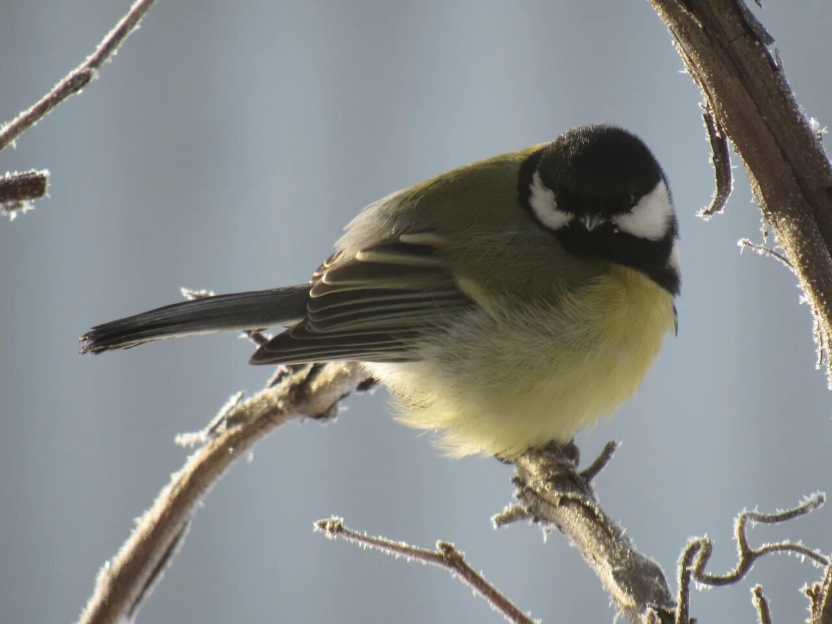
The width of the bird near (483, 294) is 60 mm.
